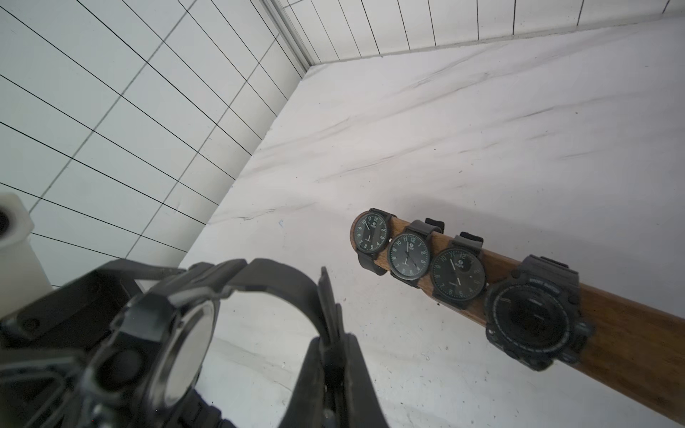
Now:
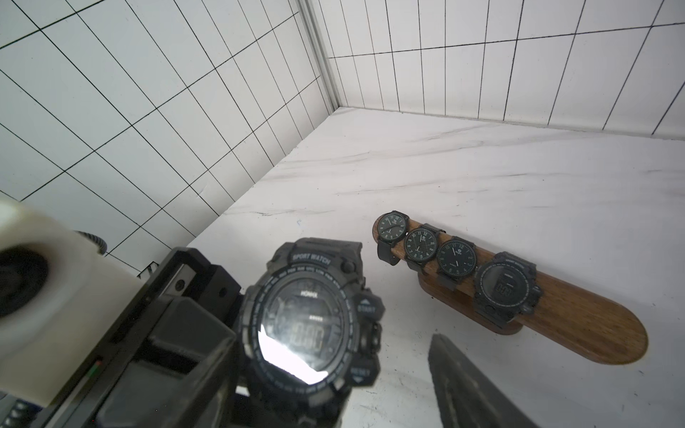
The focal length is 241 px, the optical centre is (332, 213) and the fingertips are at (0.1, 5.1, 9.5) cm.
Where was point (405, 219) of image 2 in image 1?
[386, 220]
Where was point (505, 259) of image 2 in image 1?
[528, 279]
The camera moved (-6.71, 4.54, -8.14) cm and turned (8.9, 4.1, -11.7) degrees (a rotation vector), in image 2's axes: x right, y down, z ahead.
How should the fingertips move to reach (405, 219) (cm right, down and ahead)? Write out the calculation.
In image 1: (386, 220)
Lens distortion: small
With the camera's turn undone = (386, 220) rotated by (-8.9, -4.1, 11.7) degrees = (363, 267)
Disparity in y = 267 - 219 = 48 px
Pixels from centre = 267 - 213 = 54 px
Depth = (focal length * move down - pixels from centre * move ahead) / disparity = (241 * 4.54 - 54 * (-8.14)) / 48 = (1094.14 - (-439.56)) / 48 = 1533.7 / 48 = 32.0 cm
Right of the camera = (x - centre x) * depth / focal length = (405 - 332) * 32.0 / 241 = 9.7 cm
Down from the camera = (y - centre y) * depth / focal length = (219 - 213) * 32.0 / 241 = 0.8 cm
From the fingertips = (right, down, depth) - fingertips = (9.7, 0.8, 32.0) - (0.1, 5.1, 9.5) = (9.6, -4.3, 22.5) cm
Between the fingers? no
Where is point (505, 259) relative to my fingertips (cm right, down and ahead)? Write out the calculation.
In image 1: (528, 279)
Lens distortion: small
With the camera's turn undone = (528, 279) rotated by (-8.9, -4.1, 11.7) degrees = (492, 355)
Disparity in y = 355 - 259 = 96 px
Pixels from centre = 355 - 213 = 142 px
Depth = (focal length * move down - pixels from centre * move ahead) / disparity = (241 * 4.54 - 142 * (-8.14)) / 96 = (1094.14 - (-1155.88)) / 96 = 2250.02 / 96 = 23.4 cm
Right of the camera ≈ 16.9 cm
Down from the camera ≈ 4.3 cm
From the fingertips = (right, down, depth) - fingertips = (16.9, 4.3, 23.4) - (0.1, 5.1, 9.5) = (16.8, -0.8, 13.9) cm
Between the fingers? no
